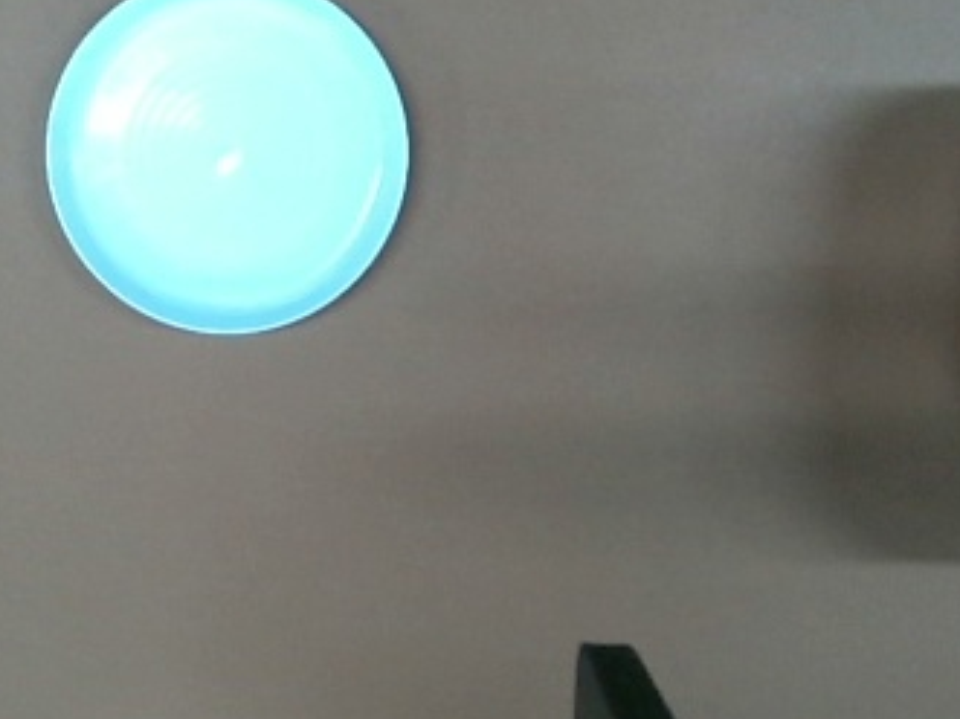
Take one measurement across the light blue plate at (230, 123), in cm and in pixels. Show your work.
True span ≈ 18.5 cm
Edge pixels: (47, 150), (407, 150)
Span in the image = 407 - 47 = 360 px
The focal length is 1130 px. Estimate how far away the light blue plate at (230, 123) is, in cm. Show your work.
Distance from the camera = focal length × true span / span in the image = 1130 × 18.5 / 360 = 58.1 cm
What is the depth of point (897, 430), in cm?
60.4
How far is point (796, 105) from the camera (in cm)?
58.9
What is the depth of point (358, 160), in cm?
58.5
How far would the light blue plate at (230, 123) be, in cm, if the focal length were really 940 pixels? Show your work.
Distance from the camera = focal length × true span / span in the image = 940 × 18.5 / 360 = 48.3 cm
